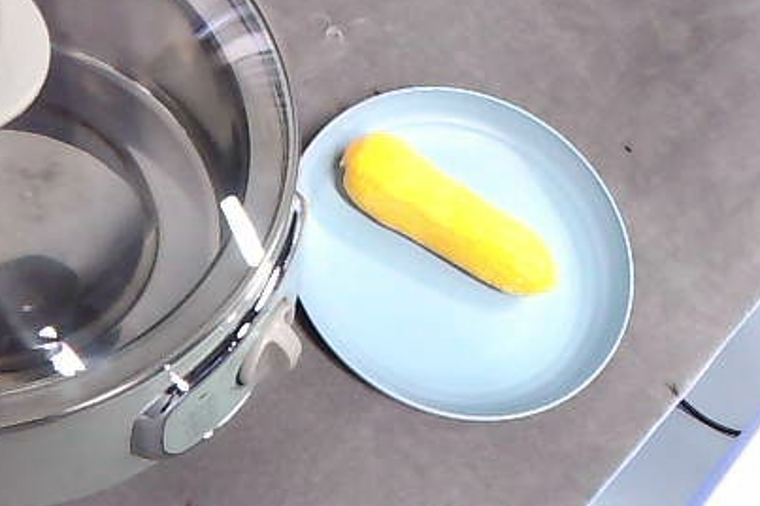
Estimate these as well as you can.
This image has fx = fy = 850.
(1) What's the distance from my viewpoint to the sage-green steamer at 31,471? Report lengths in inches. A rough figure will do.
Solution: Around 12 inches
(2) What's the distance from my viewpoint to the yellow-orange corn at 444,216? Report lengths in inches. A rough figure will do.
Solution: Around 18 inches
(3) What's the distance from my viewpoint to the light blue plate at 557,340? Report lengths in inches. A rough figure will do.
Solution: Around 19 inches
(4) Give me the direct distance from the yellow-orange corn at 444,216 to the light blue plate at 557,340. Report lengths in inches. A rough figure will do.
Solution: Around 4 inches
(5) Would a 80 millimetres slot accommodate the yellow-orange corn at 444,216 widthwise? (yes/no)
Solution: Yes
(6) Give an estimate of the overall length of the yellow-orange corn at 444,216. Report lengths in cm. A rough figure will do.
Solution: Around 14 centimetres
